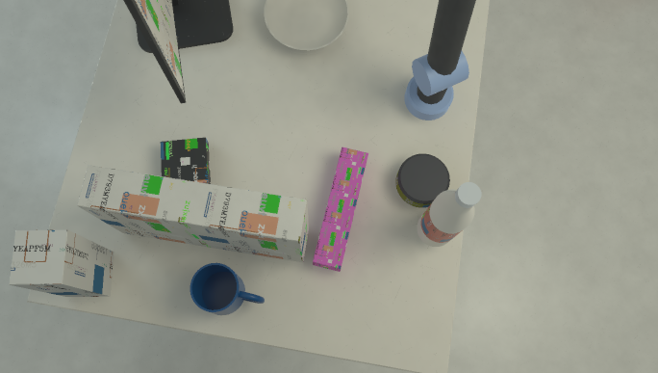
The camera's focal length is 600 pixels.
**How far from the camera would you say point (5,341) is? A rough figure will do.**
151cm

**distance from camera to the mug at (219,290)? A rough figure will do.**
95cm

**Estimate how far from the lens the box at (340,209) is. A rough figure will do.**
95cm

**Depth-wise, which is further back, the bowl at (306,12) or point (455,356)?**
point (455,356)

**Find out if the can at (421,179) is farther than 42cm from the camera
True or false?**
true

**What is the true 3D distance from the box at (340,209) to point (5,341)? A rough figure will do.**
107cm

